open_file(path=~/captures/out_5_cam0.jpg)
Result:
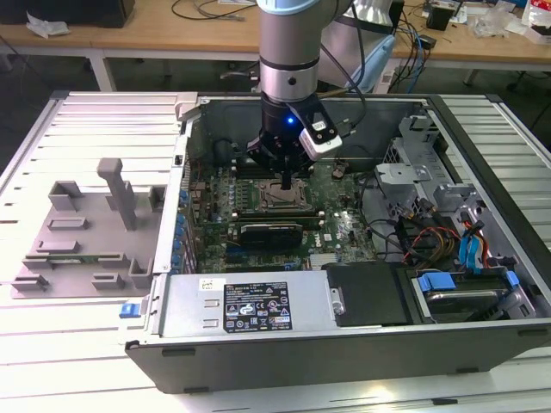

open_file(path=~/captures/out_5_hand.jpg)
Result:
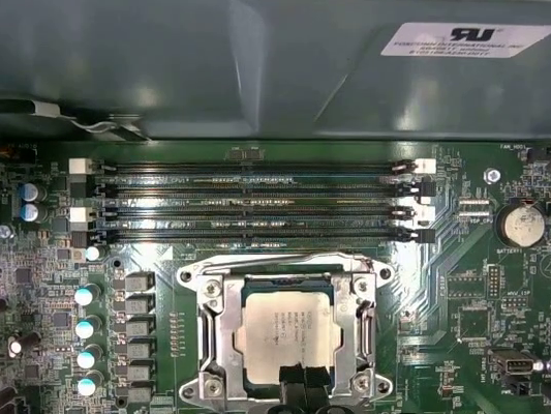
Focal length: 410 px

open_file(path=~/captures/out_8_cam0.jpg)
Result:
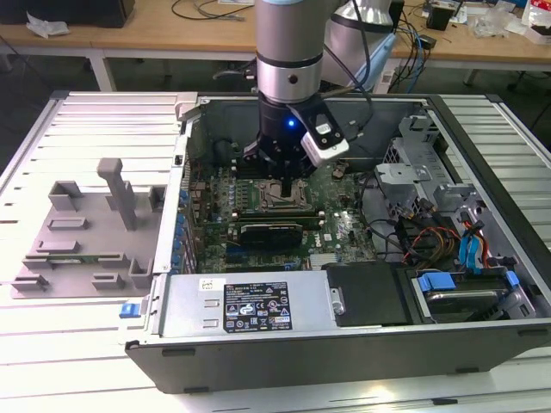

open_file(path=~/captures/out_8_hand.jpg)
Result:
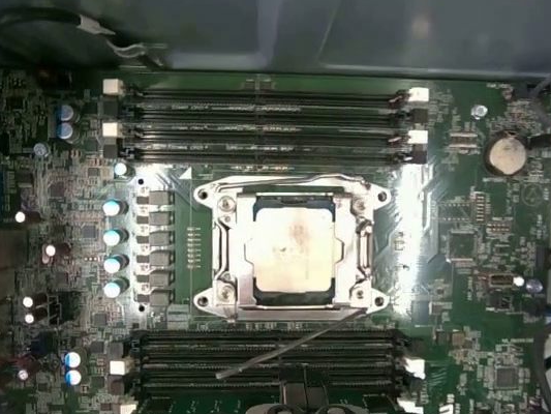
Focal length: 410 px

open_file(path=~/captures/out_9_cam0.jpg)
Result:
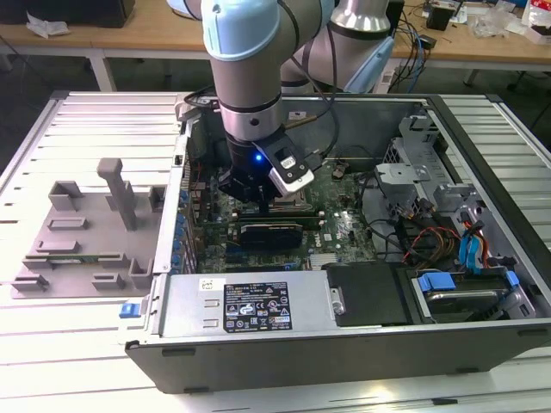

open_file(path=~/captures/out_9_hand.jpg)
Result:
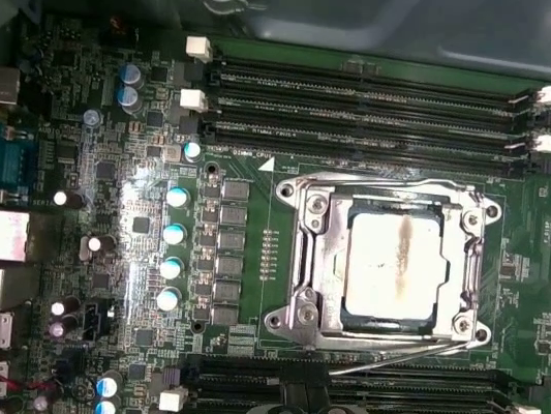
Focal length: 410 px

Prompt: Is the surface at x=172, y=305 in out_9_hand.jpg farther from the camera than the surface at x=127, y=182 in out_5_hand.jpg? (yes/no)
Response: No

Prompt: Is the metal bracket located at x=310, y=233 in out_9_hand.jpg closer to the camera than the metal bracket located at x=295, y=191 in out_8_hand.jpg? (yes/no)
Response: Yes

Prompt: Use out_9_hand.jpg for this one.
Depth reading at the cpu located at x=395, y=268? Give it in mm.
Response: Around 172mm

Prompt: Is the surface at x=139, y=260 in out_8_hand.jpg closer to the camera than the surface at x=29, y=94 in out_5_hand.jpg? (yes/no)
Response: No

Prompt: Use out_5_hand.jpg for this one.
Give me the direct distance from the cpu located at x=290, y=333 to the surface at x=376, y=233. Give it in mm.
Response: Around 62mm

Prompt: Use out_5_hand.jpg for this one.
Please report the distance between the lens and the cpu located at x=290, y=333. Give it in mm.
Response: Around 187mm

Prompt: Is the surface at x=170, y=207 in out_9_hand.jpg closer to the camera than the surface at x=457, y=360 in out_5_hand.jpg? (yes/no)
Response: Yes

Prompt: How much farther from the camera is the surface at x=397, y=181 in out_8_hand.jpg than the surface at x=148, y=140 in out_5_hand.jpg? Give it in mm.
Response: 30mm

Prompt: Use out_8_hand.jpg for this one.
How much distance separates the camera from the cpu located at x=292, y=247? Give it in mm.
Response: Around 210mm

